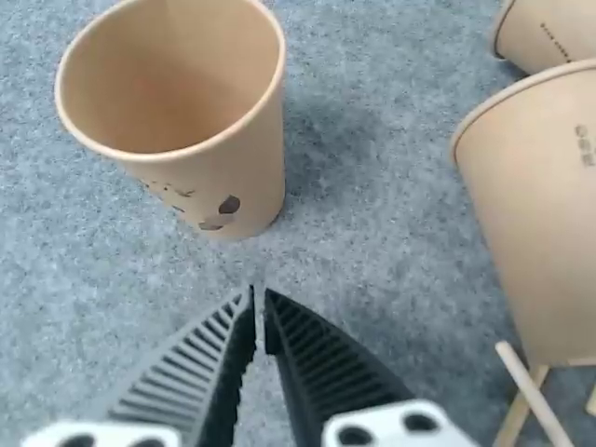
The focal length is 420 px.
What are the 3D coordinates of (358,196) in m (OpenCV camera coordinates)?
(0.026, -0.012, 0.174)

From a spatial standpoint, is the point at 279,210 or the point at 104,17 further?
the point at 279,210

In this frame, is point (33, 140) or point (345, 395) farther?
point (33, 140)

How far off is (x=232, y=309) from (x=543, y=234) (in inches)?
3.49

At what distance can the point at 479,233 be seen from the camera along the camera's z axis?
6.43 inches

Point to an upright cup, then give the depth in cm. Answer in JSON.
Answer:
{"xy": [177, 121], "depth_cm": 17.1}

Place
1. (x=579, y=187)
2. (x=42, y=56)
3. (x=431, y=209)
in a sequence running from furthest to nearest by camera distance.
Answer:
(x=42, y=56)
(x=431, y=209)
(x=579, y=187)

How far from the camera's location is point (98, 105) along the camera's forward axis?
131mm

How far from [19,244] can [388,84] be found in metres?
0.180

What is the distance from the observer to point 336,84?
0.197 m

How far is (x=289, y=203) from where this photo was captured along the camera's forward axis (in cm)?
17.7

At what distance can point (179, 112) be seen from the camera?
16.8 centimetres

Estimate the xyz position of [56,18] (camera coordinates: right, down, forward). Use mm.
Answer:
(-134, -116, 235)

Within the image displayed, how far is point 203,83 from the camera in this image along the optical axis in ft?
0.521

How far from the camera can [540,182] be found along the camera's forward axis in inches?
4.71

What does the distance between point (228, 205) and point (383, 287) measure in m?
0.066

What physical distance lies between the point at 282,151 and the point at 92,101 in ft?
0.203

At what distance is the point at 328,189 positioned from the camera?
0.177 metres
